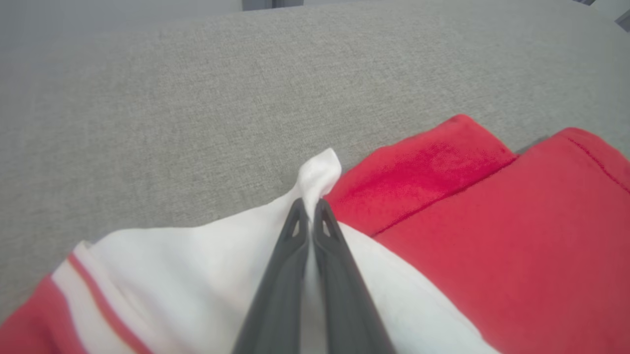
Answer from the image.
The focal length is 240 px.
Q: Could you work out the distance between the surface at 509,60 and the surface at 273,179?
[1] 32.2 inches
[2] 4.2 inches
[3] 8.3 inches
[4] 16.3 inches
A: 3
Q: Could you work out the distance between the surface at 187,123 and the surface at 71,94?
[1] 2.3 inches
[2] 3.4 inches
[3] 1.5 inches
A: 1
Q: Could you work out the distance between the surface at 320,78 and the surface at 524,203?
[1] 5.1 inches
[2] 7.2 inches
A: 1
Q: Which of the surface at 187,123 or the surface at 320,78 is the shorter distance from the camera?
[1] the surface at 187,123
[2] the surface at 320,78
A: 1
